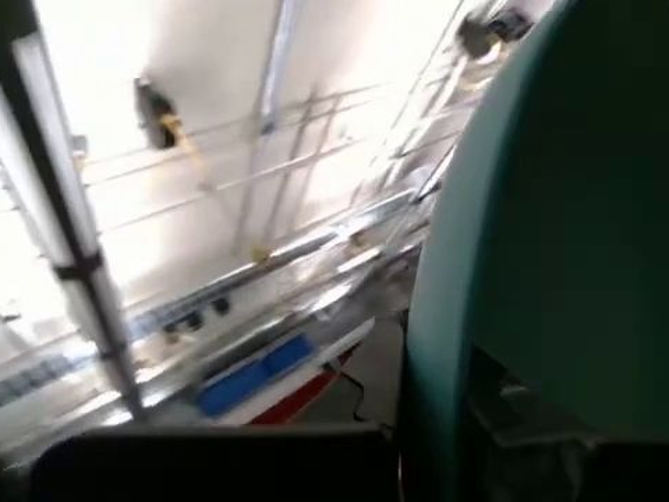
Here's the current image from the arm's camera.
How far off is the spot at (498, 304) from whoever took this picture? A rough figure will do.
0.14 metres.
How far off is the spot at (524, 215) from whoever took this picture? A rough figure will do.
0.14 metres.
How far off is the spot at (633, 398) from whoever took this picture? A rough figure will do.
0.17 metres.
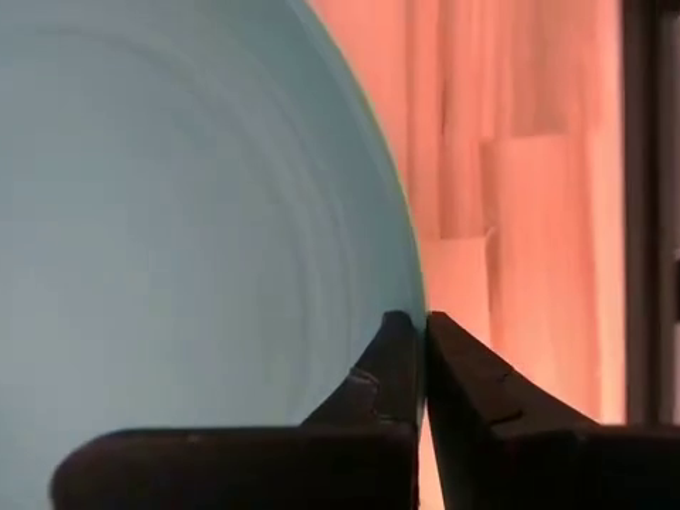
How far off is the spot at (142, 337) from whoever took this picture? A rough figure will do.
0.17 metres.
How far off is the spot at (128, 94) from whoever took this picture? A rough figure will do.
0.16 metres.
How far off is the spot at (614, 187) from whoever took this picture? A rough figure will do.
0.16 metres.
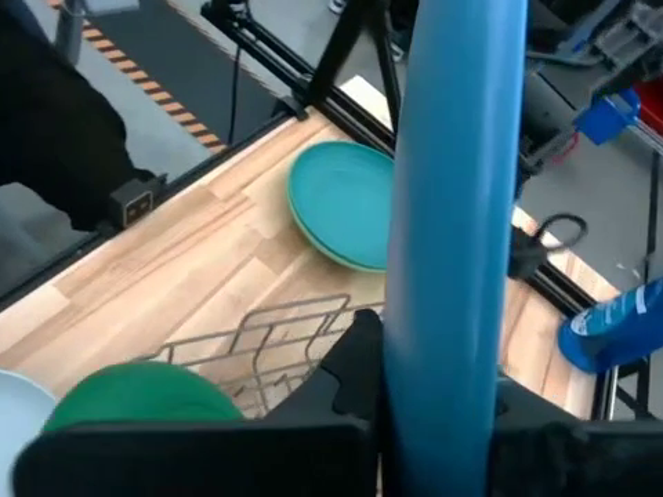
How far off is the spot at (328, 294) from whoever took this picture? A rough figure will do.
0.65 metres.
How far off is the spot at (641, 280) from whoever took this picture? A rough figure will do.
2.40 metres.
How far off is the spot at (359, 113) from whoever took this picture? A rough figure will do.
0.87 metres.
